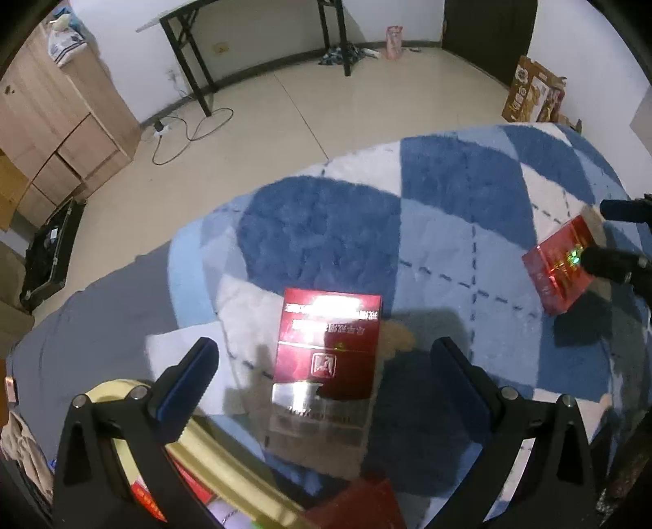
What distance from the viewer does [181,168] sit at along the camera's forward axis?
94.6 centimetres

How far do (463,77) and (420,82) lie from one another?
17.14 inches

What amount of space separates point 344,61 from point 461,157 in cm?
146.7

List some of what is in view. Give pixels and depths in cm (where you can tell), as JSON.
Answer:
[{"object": "grey sheet", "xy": [114, 301], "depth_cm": 16.2}, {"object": "yellow basin", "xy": [228, 460]}, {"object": "dark red box", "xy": [328, 342]}]

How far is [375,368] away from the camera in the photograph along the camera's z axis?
12.3 centimetres

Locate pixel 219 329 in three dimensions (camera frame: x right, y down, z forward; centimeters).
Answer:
(-6.3, 3.8, 13.8)

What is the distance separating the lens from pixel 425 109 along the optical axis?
95.9 centimetres

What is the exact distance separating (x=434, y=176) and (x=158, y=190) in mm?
1162

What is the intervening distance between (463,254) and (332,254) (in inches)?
3.16

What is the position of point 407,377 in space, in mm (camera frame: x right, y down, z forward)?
(45, 60, 119)

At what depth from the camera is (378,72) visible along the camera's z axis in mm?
1155

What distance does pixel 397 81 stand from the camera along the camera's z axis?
109.4 cm

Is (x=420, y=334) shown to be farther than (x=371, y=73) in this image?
No

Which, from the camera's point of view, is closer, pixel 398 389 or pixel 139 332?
pixel 398 389

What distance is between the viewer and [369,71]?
116.9 cm

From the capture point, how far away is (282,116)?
3.334 feet

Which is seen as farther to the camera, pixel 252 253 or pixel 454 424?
pixel 252 253

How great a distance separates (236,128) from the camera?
1016mm
